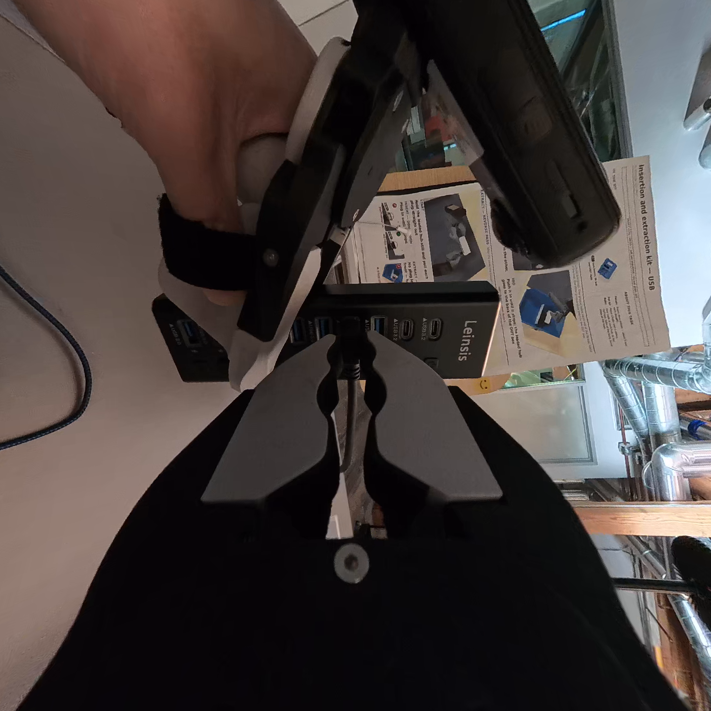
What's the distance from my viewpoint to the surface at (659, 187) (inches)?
83.5 inches.
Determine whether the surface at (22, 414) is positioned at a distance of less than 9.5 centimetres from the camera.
No.
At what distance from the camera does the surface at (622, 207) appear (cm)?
43.2 centimetres.
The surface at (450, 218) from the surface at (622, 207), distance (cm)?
24.7 centimetres.
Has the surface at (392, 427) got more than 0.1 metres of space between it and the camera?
No.
